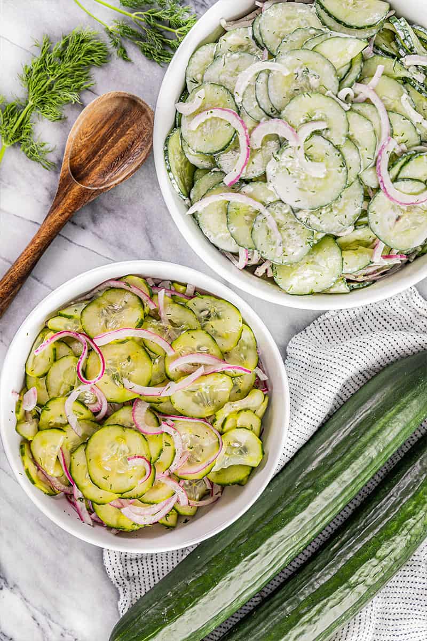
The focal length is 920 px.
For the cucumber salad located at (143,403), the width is 0.161 m.
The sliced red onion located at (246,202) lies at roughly 0.557 m from the camera.
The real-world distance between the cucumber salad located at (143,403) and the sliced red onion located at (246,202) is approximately 0.147 m.
